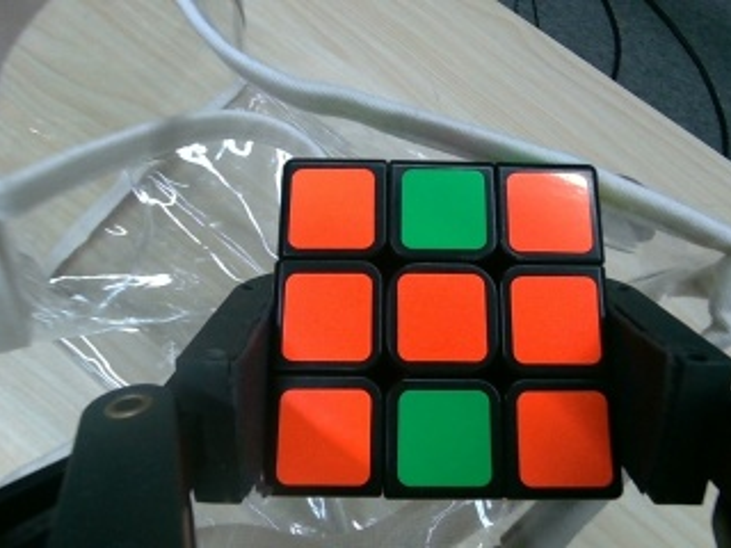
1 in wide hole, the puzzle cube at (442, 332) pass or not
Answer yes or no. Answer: no
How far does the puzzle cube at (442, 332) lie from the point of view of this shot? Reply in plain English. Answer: Measured from the camera, the puzzle cube at (442, 332) is 3.2 in away.
